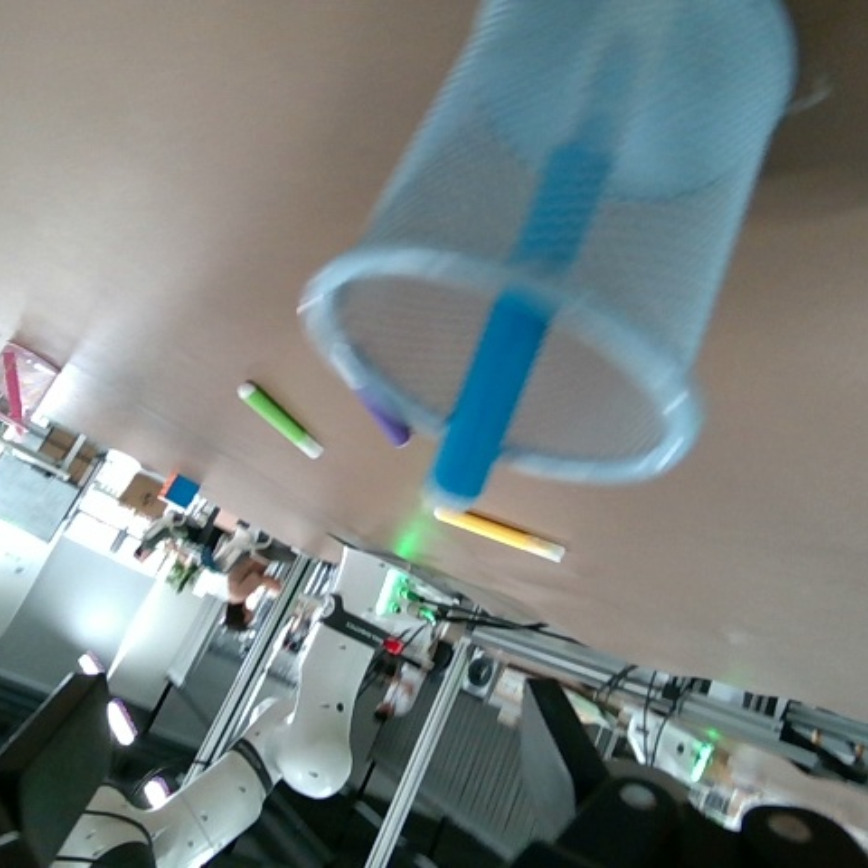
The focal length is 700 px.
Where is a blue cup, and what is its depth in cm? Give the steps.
Position in the image: (637, 163)
Endpoints: (382, 194), (718, 288)
Apparent span = sqrt((718 - 382)^2 + (288 - 194)^2) = 349 px
Real span ≈ 7.0 cm
Depth = focal length * real span / apparent span = 700 * 7.0 / 349 = 14.0 cm
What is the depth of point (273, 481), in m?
1.040
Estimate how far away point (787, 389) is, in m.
0.275
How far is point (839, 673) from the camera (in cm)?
60.8
